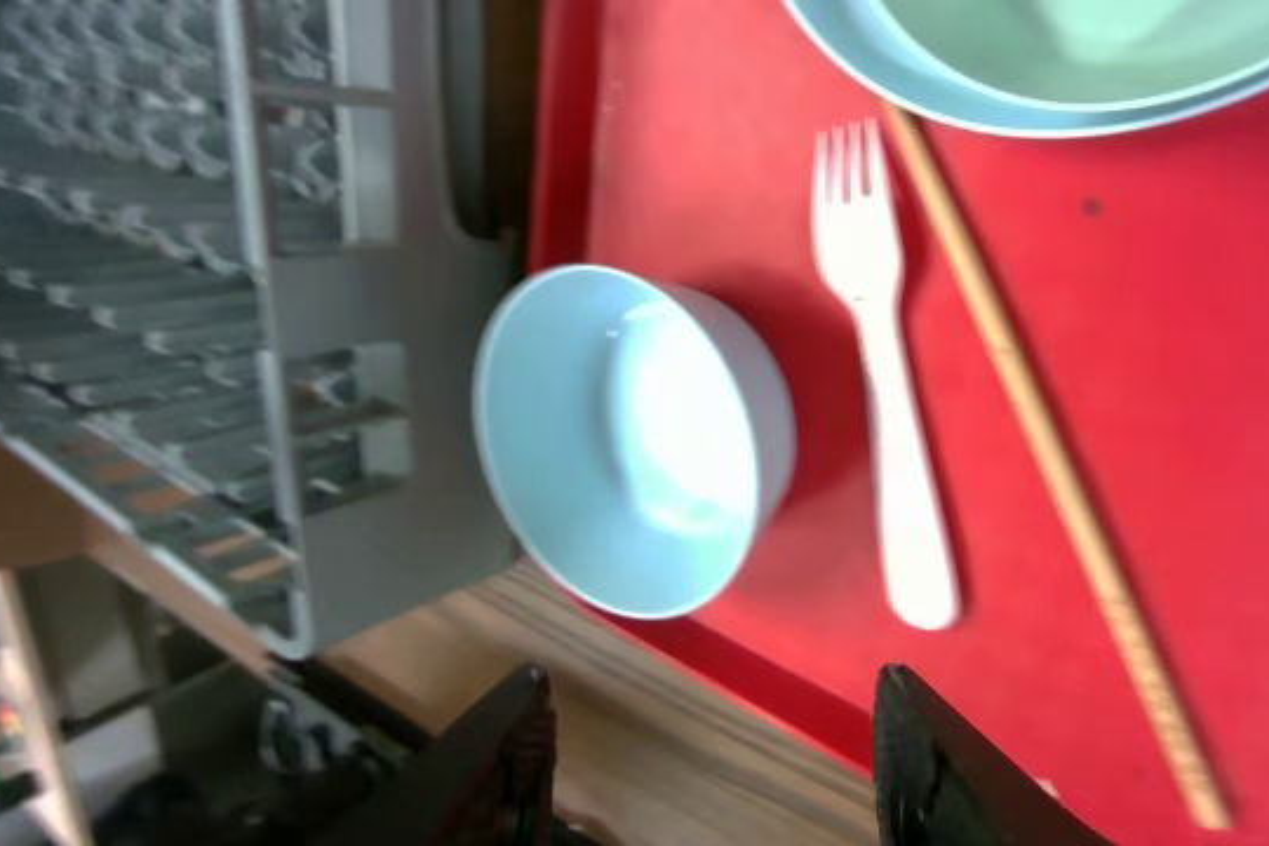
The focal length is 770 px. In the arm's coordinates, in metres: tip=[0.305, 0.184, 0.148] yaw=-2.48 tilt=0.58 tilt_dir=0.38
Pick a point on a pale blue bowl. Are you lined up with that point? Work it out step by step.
Pale blue bowl: pixel (633, 407)
Going straight down, the gripper lands at: (999, 419)
Offset right in the picture ≈ -0.136 m
Offset up in the picture ≈ -0.017 m
Picture right, in the arm's axes = (cos(yaw), sin(yaw)) = (cos(-2.48), sin(-2.48)) = (-0.789, -0.614)
Picture up, in the arm's axes = (-sin(yaw), cos(yaw)) = (0.614, -0.789)
Move = offset right × picture right + offset up × picture up = -0.136 × (-0.789, -0.614) + (-0.017) × (0.614, -0.789) = (0.097, 0.097) m
New position = tip + move = (0.305, 0.184) + (0.097, 0.097) = (0.402, 0.281) m
Distance to move = √(0.097² + 0.097²) = 0.137 m
Lined up (within 0.02 m)? 0.137 ≥ 0.02, so no
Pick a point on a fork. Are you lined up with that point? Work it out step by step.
Fork: pixel (856, 245)
Going straight down, the gripper lands at: (999, 419)
Offset right in the picture ≈ -0.042 m
Offset up in the picture ≈ 0.048 m
Picture right, in the arm's axes = (cos(yaw), sin(yaw)) = (cos(-2.48), sin(-2.48)) = (-0.789, -0.614)
Picture up, in the arm's axes = (-sin(yaw), cos(yaw)) = (0.614, -0.789)
Move = offset right × picture right + offset up × picture up = -0.042 × (-0.789, -0.614) + 0.048 × (0.614, -0.789) = (0.063, -0.012) m
New position = tip + move = (0.305, 0.184) + (0.063, -0.012) = (0.368, 0.172) m
Distance to move = √(0.063² + (-0.012)²) = 0.064 m
Lined up (within 0.02 m)? 0.064 ≥ 0.02, so no
